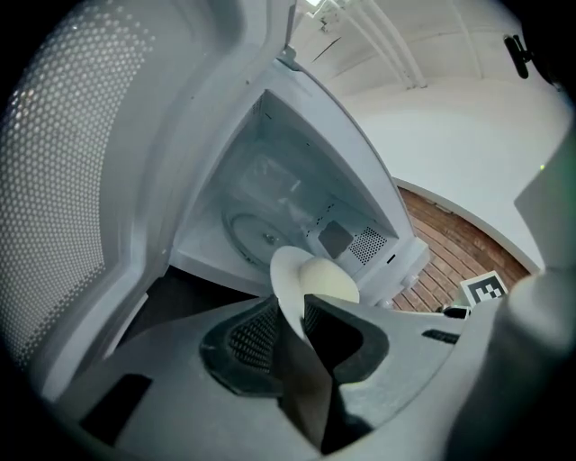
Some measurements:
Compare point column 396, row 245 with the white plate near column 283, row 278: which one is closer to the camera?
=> The white plate near column 283, row 278.
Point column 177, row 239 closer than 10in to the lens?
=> Yes.
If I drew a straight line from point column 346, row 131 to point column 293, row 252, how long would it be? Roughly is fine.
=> 5in.
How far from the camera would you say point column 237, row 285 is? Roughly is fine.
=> 7in.
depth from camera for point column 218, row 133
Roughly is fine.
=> 3in.
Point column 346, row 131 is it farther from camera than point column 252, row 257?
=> No.
